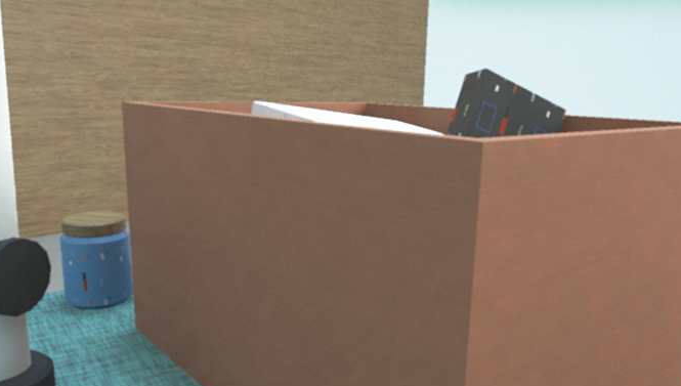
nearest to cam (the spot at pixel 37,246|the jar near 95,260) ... The spot at pixel 37,246.
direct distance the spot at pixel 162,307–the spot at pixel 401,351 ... 30.0 cm.
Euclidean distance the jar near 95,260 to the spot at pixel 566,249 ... 48.4 cm.
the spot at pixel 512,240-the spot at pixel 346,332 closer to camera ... The spot at pixel 512,240.
